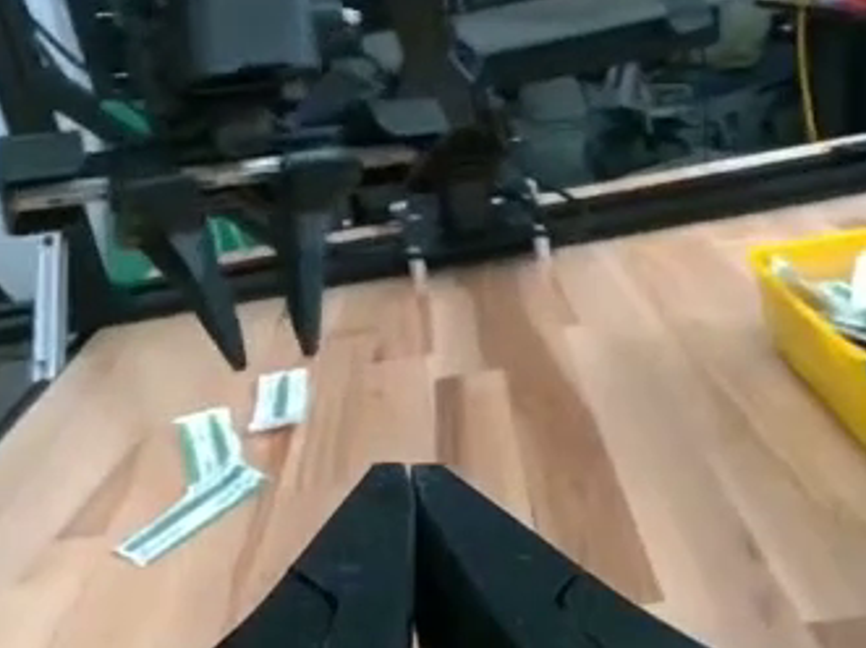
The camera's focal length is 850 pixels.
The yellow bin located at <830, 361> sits 350 millimeters from the gripper's fingertips.
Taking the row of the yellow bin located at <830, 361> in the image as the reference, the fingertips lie below it.
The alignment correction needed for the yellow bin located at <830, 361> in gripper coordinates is 214 millimeters right and 84 millimeters down.
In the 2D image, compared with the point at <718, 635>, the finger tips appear higher.
